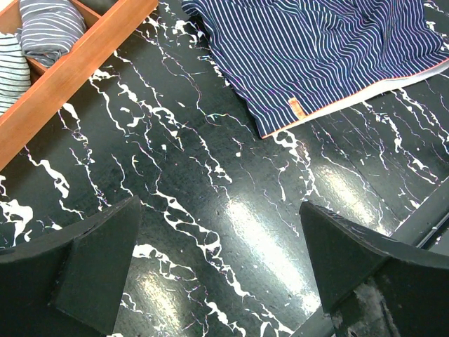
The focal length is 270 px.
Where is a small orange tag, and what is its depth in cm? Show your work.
Position in the image: (296, 108)
Edges: (290, 99), (302, 118)
Size in pixels = √((302 - 290)² + (118 - 99)²) = 22 px
Actual size ≈ 2.9 cm
Distance from the camera = focal length × actual size / size in pixels = 270 × 2.9 / 22 = 35.6 cm
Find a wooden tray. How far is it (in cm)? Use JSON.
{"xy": [77, 67], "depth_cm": 31.1}
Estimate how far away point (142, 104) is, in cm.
33.9
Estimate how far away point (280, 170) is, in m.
0.340
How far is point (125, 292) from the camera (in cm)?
29.0
